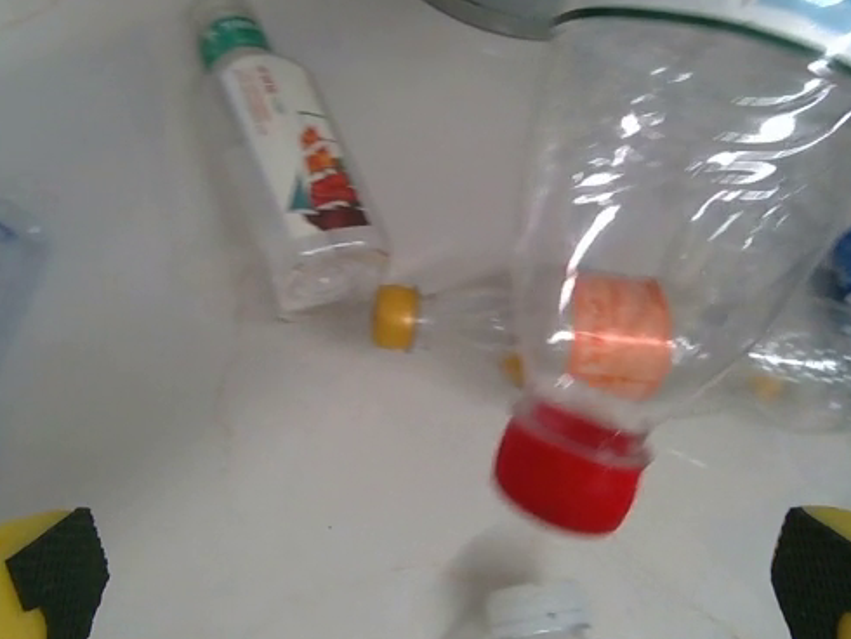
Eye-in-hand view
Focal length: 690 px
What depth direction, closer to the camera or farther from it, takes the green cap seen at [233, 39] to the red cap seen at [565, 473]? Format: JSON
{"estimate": "closer"}
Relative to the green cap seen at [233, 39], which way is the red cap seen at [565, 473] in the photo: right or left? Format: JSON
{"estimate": "right"}
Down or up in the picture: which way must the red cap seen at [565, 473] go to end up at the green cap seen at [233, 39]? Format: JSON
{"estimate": "up"}
